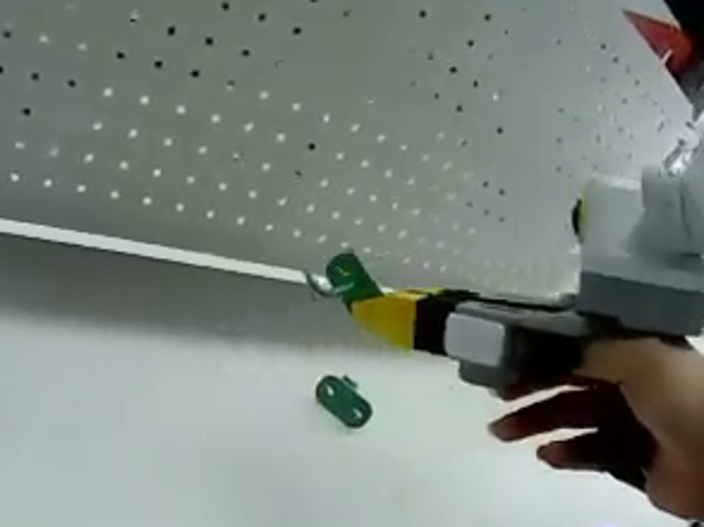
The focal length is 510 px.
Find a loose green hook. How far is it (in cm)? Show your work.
Pixel: (346, 401)
Edges: (322, 379), (366, 423)
Apparent size = sqrt((366 - 322)**2 + (423 - 379)**2) = 62 px
Real size ~ 4.5 cm
Distance from the camera = focal length * real size / apparent size = 510 * 4.5 / 62 = 37.0 cm
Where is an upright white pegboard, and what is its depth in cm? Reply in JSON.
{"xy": [245, 5], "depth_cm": 27.7}
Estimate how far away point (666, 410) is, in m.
0.173
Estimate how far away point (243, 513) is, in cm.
26.9
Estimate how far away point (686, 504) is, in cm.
17.4
